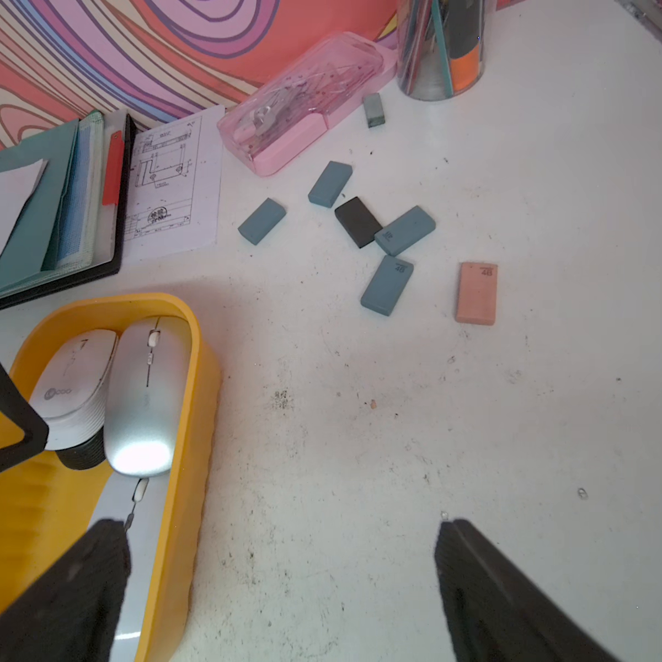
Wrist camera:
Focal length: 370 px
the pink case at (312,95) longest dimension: 8 inches.
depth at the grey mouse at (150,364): 11 inches.
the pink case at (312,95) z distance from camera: 17 inches.
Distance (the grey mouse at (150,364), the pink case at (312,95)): 13 inches.
